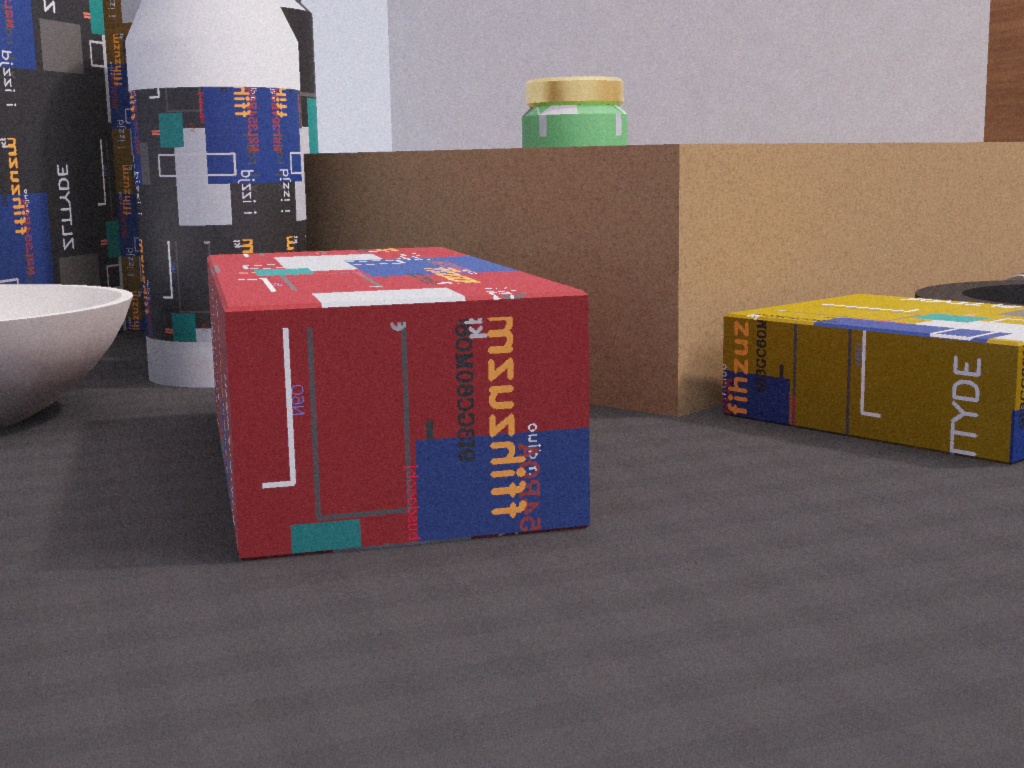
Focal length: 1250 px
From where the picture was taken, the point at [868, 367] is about 313 millimetres away.
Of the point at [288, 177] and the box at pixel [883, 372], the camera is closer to the box at pixel [883, 372].
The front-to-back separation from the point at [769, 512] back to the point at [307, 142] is 244 millimetres.
